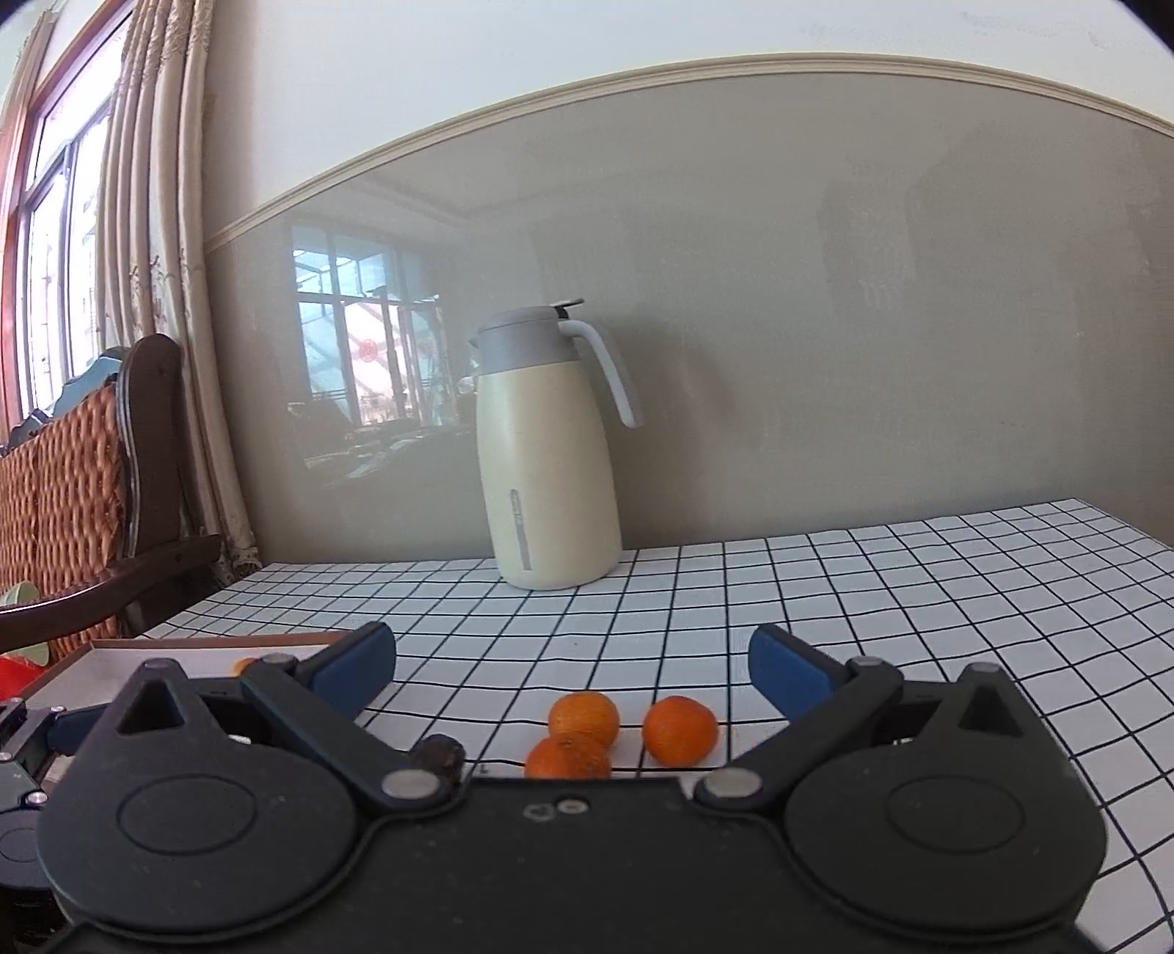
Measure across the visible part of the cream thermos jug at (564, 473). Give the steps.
Real size ≈ 26.6 cm
Opposite edges: (537, 306), (582, 582)
Size in pixels = √((582 − 537)² + (582 − 306)²) = 280 px
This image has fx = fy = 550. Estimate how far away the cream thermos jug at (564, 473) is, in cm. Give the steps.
Depth = focal length × real size / size in pixels = 550 × 26.6 / 280 = 52.2 cm
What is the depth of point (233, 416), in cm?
76.3
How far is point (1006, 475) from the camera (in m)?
0.506
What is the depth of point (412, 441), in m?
0.687
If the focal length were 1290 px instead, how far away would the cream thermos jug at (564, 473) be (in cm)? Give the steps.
Depth = focal length × real size / size in pixels = 1290 × 26.6 / 280 = 122.5 cm
